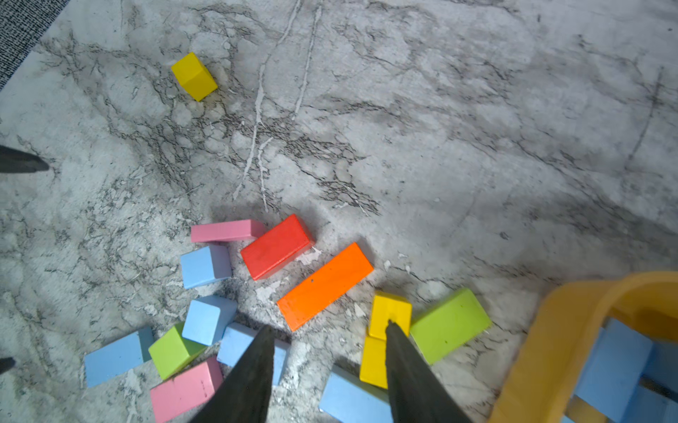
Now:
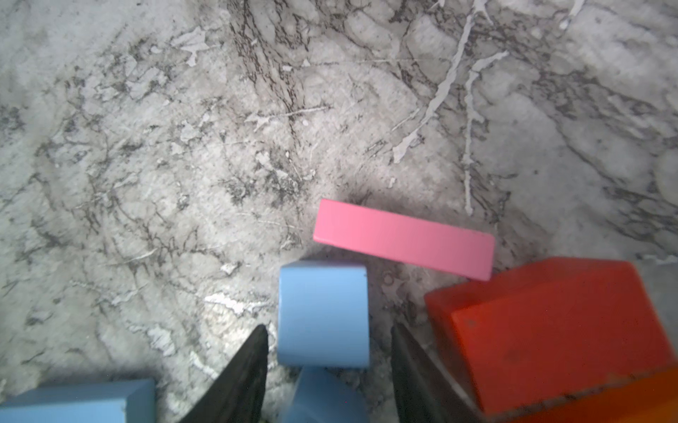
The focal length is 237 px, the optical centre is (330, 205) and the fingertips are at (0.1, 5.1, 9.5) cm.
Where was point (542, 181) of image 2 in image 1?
[293, 188]
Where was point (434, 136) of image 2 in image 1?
[248, 183]
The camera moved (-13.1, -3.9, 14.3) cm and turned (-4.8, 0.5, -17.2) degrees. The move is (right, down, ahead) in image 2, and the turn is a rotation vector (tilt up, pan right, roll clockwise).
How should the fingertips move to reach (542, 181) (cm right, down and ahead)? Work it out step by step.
Same point in image 1: (293, 188)
Lens distortion: small
With the camera's turn undone = (293, 188) rotated by (4.8, -0.5, 17.2) degrees = (300, 157)
Parallax in x = 300 - 542 = -242 px
Pixels from centre = 300 - 330 = -30 px
Depth = (focal length × move right - pixels from centre × move ahead) / parallax = (237 × (-13.1) - (-30) × 14.3) / (-242) = (-3104.7 - (-429)) / (-242) = -2675.7 / (-242) = 11.1 cm
Right of the camera = (x - centre x) × depth / focal length = (542 - 330) × 11.1 / 237 = 9.9 cm
Down from the camera = (y - centre y) × depth / focal length = (181 - 205) × 11.1 / 237 = -1.1 cm
From the fingertips = (right, down, depth) - fingertips = (9.9, -1.1, 11.1) - (0.1, 5.1, 9.5) = (9.8, -6.2, 1.6) cm
Would the fingertips close on that exact spot? no
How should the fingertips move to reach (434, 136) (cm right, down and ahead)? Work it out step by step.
Same point in image 1: (248, 183)
Lens distortion: small
With the camera's turn undone = (248, 183) rotated by (4.8, -0.5, 17.2) degrees = (258, 139)
Parallax in x = 258 - 434 = -176 px
Pixels from centre = 258 - 330 = -72 px
Depth = (focal length × move right - pixels from centre × move ahead) / parallax = (237 × (-13.1) - (-72) × 14.3) / (-176) = (-3104.7 - (-1029.6)) / (-176) = -2075.1 / (-176) = 11.8 cm
Right of the camera ≈ 5.2 cm
Down from the camera ≈ -3.2 cm
From the fingertips = (right, down, depth) - fingertips = (5.2, -3.2, 11.8) - (0.1, 5.1, 9.5) = (5.1, -8.3, 2.3) cm
Would the fingertips close on that exact spot? no
